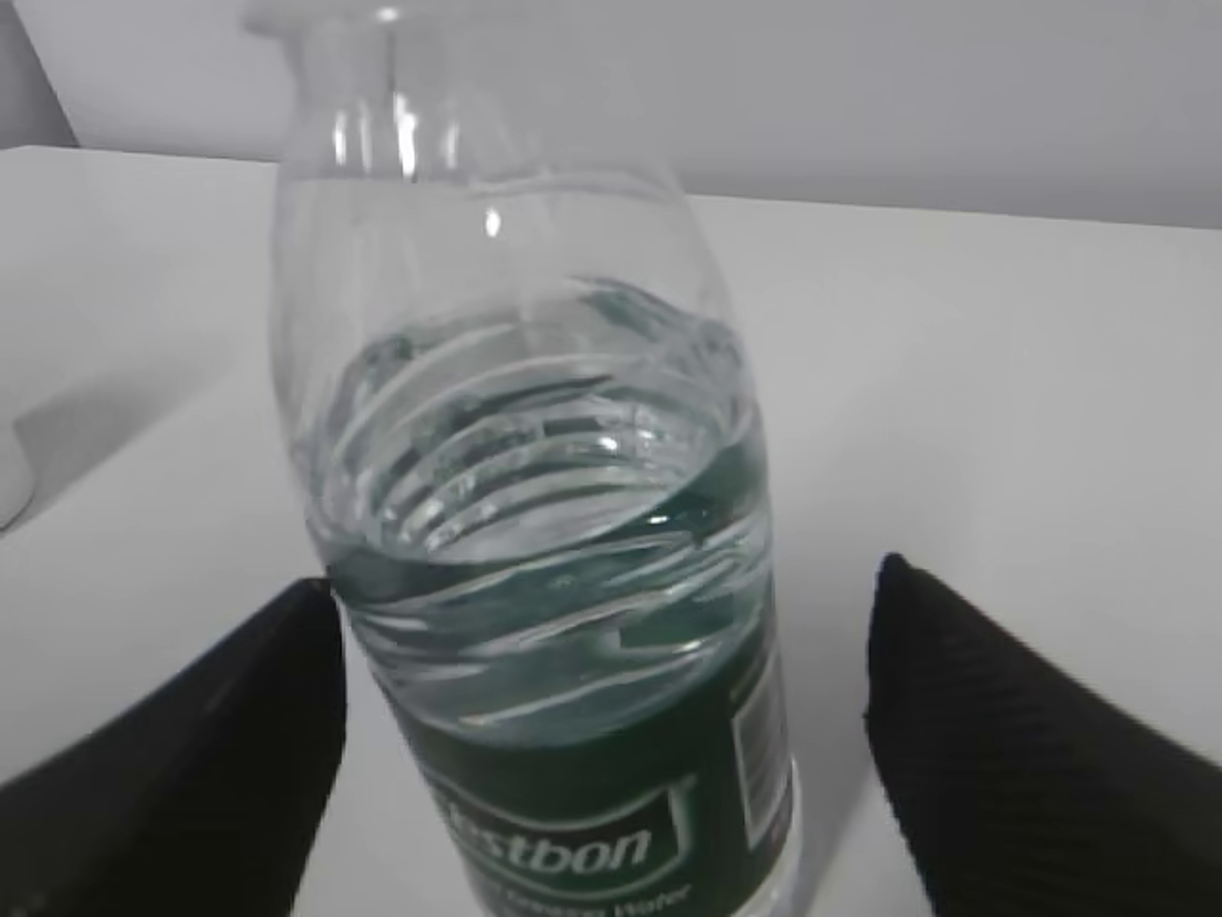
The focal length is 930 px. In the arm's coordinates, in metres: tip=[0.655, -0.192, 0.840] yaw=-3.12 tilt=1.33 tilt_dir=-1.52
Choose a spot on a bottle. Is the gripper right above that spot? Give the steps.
Bottle: at (520, 677)
Going straight down, the gripper lands at: (662, 915)
Offset right in the picture ~ -0.010 m
Offset up in the picture ~ -0.011 m (measured parallel to the ground, though from here the point appears above the landing spot)
Picture right, in the arm's axes = (cos(yaw), sin(yaw)) = (cos(-3.12), sin(-3.12)) = (-1.000, -0.022)
Picture up, in the arm's axes = (-sin(yaw), cos(yaw)) = (0.022, -1.000)
Move = offset right * picture right + offset up * picture up = -0.010 * (-1.000, -0.022) + (-0.011) * (0.022, -1.000) = (0.010, 0.011) m
Target = tip + move = (0.655, -0.192) + (0.010, 0.011) = (0.665, -0.181) m
Distance to move = sqrt(0.010**2 + 0.011**2) = 0.015 m
Lined up (within 0.02 m)? 0.015 < 0.02, so yes
